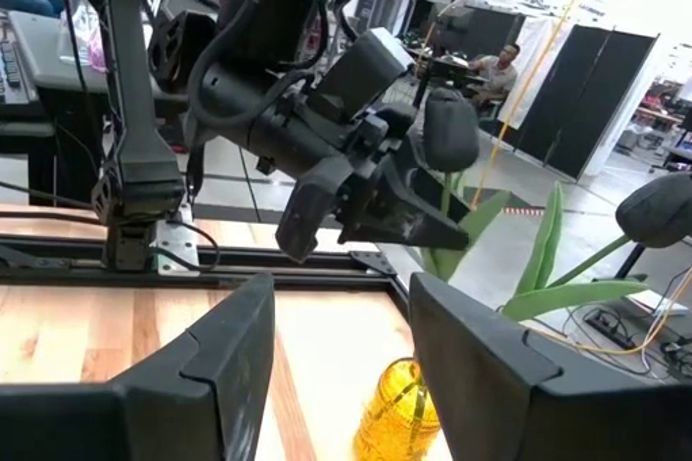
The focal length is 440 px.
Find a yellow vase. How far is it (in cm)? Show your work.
Pixel: (398, 429)
Opposite edges: (370, 402), (436, 434)
Size in pixels = sqrt((436 - 370)^2 + (434 - 402)^2) = 73 px
Actual size ≈ 6.2 cm
Depth = focal length * actual size / size in pixels = 440 * 6.2 / 73 = 37.4 cm
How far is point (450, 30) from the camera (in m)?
4.253
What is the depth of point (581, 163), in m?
4.796
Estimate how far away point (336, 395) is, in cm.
46.0
